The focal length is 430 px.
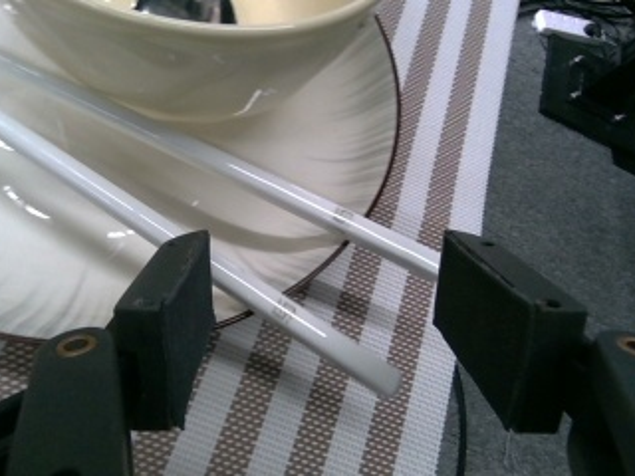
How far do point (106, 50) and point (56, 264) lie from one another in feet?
0.212

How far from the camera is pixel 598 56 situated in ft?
4.033

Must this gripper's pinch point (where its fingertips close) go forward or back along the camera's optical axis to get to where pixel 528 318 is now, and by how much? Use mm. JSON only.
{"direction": "back", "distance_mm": 43}

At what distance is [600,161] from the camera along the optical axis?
1.101 meters

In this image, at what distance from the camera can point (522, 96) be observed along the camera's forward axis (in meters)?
1.101

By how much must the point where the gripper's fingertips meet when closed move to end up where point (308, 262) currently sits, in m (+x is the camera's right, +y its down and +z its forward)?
(-0.003, 0.001, 0.012)

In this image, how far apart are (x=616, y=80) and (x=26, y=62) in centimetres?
132.2

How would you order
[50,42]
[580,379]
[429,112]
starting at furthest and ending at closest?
[429,112] → [50,42] → [580,379]

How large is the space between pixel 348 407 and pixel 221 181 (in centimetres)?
8.7

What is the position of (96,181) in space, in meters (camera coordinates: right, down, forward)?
(-0.069, -0.018, 0.129)

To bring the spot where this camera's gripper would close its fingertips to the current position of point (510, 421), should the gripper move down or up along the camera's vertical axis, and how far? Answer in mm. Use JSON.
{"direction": "down", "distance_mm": 24}

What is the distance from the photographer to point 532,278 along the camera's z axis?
3.04 inches

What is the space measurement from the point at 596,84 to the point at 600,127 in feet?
0.374

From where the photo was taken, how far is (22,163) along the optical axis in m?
0.129

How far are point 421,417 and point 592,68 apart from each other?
1.366 meters

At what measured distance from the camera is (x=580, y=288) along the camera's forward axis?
95.1 cm

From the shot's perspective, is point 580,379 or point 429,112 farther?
point 429,112

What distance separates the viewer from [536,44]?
3.887ft

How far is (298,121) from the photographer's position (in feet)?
0.533

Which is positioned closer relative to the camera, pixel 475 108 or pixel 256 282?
pixel 256 282

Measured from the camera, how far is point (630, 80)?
3.597 feet

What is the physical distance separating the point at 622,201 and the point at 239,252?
1204 millimetres

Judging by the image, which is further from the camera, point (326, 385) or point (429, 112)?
point (429, 112)

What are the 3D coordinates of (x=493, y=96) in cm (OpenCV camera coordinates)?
(8.4, -6.8, 21.3)

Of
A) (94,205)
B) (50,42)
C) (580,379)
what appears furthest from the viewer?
(94,205)

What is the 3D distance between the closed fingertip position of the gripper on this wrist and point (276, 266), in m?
0.022

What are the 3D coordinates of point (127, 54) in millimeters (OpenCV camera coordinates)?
(-41, -40, 90)
